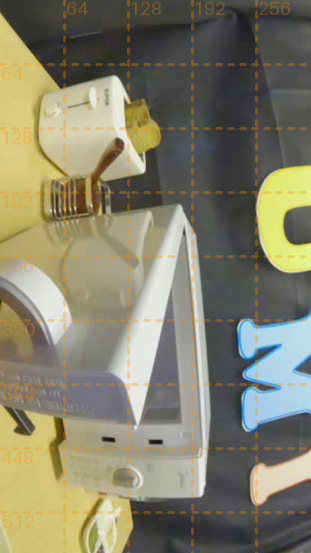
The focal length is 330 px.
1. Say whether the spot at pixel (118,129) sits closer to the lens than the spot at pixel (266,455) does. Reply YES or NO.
YES.
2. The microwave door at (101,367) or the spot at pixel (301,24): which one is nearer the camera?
The microwave door at (101,367).
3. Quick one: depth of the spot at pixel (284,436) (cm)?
About 89.7 cm.
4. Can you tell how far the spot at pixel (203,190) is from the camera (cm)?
About 84.0 cm.
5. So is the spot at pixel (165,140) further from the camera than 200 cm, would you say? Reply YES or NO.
NO.
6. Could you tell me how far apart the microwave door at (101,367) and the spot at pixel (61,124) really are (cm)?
About 49.6 cm.
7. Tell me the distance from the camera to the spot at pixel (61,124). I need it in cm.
About 48.8 cm.
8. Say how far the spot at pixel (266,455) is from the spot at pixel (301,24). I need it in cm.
About 139.2 cm.
